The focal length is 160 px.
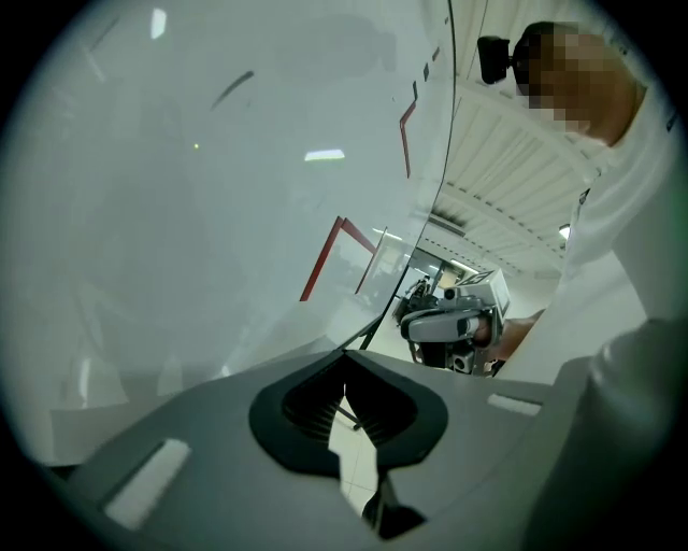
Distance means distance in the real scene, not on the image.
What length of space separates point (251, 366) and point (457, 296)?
280 mm

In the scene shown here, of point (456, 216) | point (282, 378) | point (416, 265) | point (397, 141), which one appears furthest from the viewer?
point (416, 265)

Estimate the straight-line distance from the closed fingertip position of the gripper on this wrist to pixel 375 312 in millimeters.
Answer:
519

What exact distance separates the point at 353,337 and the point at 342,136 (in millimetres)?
454

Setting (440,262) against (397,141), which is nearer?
(397,141)

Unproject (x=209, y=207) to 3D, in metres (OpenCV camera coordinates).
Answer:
(-0.055, -0.027, 0.051)

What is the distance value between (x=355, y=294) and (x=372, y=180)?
0.585 ft

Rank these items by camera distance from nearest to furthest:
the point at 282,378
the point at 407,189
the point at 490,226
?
the point at 282,378 → the point at 407,189 → the point at 490,226

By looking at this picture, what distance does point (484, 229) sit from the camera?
2.688m

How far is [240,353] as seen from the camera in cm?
9.9

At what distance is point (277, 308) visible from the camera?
4.63 inches

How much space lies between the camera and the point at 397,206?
0.257 metres

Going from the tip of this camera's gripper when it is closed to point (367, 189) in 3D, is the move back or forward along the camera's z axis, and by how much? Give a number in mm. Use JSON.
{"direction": "forward", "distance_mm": 41}

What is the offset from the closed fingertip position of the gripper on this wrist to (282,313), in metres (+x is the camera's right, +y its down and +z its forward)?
(-0.059, -0.020, 0.015)

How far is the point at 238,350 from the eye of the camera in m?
0.097

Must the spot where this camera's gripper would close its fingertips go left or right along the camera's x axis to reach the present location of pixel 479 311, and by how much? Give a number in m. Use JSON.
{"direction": "right", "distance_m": 0.177}

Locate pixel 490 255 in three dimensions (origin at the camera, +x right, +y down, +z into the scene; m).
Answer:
(3.842, -0.467, 3.407)

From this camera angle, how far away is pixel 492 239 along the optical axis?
2777mm

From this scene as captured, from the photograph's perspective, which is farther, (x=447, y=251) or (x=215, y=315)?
(x=447, y=251)

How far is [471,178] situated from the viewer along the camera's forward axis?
5.791 ft

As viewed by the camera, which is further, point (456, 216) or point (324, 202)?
point (456, 216)

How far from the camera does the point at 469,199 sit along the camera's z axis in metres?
2.117

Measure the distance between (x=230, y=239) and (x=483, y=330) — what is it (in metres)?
0.289

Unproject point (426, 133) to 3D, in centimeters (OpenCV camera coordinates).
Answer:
(15.3, -26.2, 22.9)

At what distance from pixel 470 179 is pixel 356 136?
277.7cm

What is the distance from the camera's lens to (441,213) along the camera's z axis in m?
3.100

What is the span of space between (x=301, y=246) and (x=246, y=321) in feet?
0.206
